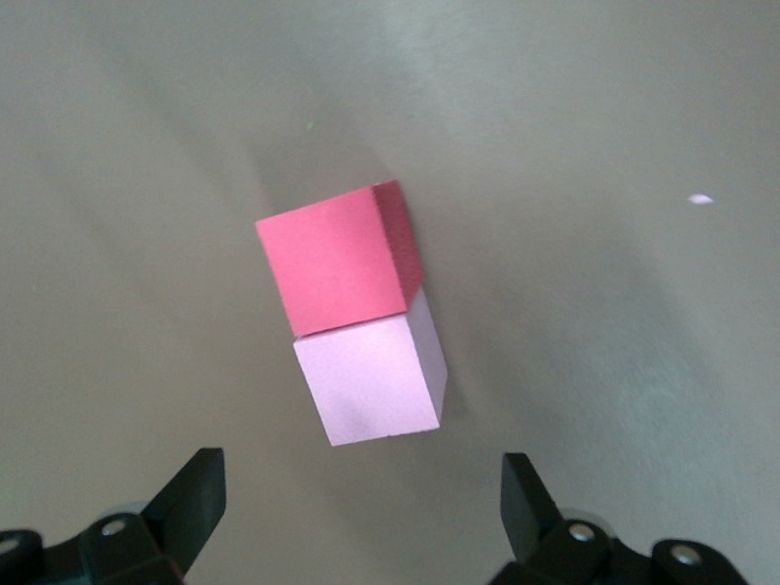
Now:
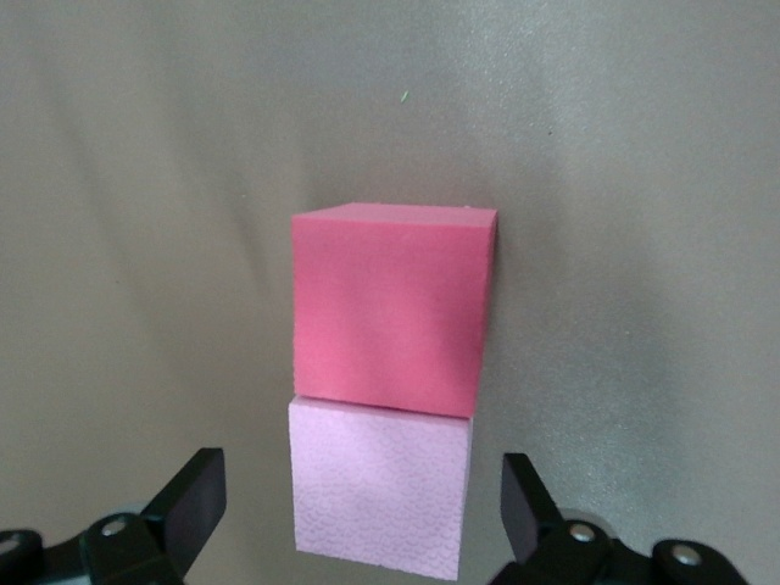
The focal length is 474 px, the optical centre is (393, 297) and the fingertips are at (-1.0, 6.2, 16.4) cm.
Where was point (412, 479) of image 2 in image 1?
[385, 364]
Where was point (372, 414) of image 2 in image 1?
[345, 331]
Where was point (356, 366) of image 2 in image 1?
[325, 303]
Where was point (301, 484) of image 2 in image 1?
[319, 396]
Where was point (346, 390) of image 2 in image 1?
[325, 321]
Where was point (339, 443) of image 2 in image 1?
[331, 357]
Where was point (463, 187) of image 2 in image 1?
[369, 172]
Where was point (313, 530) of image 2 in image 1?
[338, 426]
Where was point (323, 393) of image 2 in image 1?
[312, 329]
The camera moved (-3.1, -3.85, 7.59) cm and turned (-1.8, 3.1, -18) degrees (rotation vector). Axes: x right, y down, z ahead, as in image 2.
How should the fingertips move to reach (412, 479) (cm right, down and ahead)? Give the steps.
In image 1: (385, 364)
Lens distortion: small
With the camera's turn undone = (385, 364) rotated by (1.8, -3.1, 18) degrees = (342, 340)
Parallax in y = 340 − 479 = -139 px
Pixels from centre = 340 − 297 = 43 px
Depth = (focal length × move down − pixels from centre × move ahead) ÷ parallax = (474 × (-3.85) − 43 × 7.59) ÷ (-139) = (-1824.9 − 326.37) ÷ (-139) = -2151.27 ÷ (-139) = 15.5 cm
Right of the camera = (x − centre x) × depth ÷ focal length = (412 − 393) × 15.5 ÷ 474 = 0.6 cm
Down from the camera = (y − centre y) × depth ÷ focal length = (479 − 297) × 15.5 ÷ 474 = 6.0 cm
Offset = (right, down, depth) − fingertips = (0.6, 6.0, 15.5) − (-1.0, 6.2, 16.4) = (1.6, -0.2, -0.9) cm
Between the fingers? yes
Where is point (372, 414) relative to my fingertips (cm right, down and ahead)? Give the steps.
In image 1: (345, 331)
Lens distortion: small
With the camera's turn undone = (345, 331) rotated by (1.8, -3.1, 18) degrees = (314, 296)
Parallax in y = 296 − 414 = -118 px
Pixels from centre = 296 − 297 = -1 px
Depth = (focal length × move down − pixels from centre × move ahead) ÷ parallax = (474 × (-3.85) − (-1) × 7.59) ÷ (-118) = (-1824.9 − (-7.59)) ÷ (-118) = -1817.31 ÷ (-118) = 15.4 cm
Right of the camera = (x − centre x) × depth ÷ focal length = (372 − 393) × 15.4 ÷ 474 = -0.7 cm
Down from the camera = (y − centre y) × depth ÷ focal length = (414 − 297) × 15.4 ÷ 474 = 3.8 cm
Offset = (right, down, depth) − fingertips = (-0.7, 3.8, 15.4) − (-1.0, 6.2, 16.4) = (0.3, -2.4, -1.0) cm
Between the fingers? no
